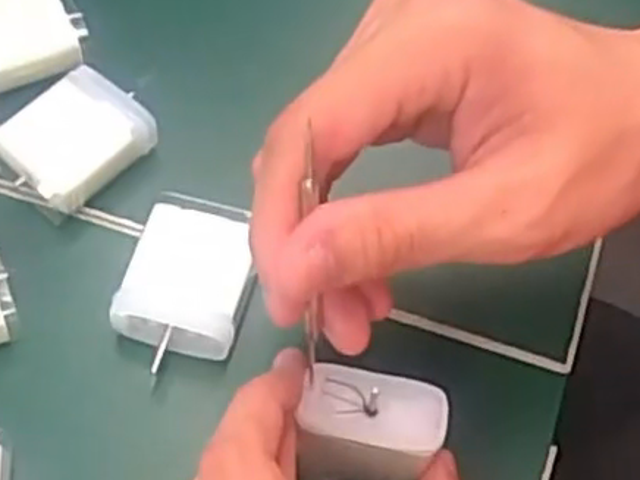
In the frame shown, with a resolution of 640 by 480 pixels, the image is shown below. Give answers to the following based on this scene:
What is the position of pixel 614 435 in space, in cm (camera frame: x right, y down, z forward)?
(14.3, 9.5, 48.4)

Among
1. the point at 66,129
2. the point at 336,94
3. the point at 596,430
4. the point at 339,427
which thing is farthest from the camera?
the point at 596,430

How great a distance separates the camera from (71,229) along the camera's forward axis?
13.99 inches

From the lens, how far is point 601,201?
0.842 ft

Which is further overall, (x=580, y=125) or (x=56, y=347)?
(x=56, y=347)

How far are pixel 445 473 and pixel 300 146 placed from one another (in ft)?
0.370

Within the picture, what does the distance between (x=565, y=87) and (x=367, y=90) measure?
5.1cm

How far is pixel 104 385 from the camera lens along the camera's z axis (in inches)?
12.79

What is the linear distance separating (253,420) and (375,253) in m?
0.052

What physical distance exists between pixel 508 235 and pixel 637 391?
0.289 meters

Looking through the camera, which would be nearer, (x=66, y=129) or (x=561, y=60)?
(x=561, y=60)

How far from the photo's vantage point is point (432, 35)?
0.237m

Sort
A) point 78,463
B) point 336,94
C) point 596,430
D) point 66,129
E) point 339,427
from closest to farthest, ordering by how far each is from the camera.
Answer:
point 336,94, point 339,427, point 78,463, point 66,129, point 596,430

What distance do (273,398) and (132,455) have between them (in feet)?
0.261

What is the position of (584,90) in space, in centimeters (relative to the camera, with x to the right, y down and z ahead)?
(6.7, -3.8, 25.3)

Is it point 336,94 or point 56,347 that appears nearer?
point 336,94

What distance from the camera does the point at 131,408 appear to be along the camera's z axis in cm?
32.1

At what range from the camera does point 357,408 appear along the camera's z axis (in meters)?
0.273

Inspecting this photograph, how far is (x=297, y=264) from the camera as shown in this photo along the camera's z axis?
23.2cm

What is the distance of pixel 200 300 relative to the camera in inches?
12.77

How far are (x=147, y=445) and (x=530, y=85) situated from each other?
0.540ft

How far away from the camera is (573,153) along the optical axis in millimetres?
249

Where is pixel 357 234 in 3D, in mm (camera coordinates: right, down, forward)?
(9, -1, 238)
